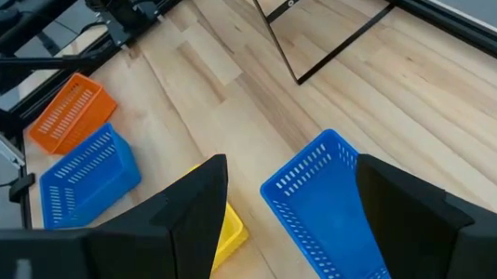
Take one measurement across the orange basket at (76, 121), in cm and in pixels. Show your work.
Real span ≈ 16.1 cm
Opposite edges: (44, 150), (100, 86)
Span in pixels = √((100 - 44)² + (150 - 86)²) = 85 px
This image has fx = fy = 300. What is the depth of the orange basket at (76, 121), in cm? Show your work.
Depth = focal length × real span / span in pixels = 300 × 16.1 / 85 = 56.8 cm
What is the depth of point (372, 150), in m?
0.388
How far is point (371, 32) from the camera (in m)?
0.475
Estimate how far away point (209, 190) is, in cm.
8.1
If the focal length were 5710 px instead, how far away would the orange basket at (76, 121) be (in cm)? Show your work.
Depth = focal length × real span / span in pixels = 5710 × 16.1 / 85 = 1081.5 cm
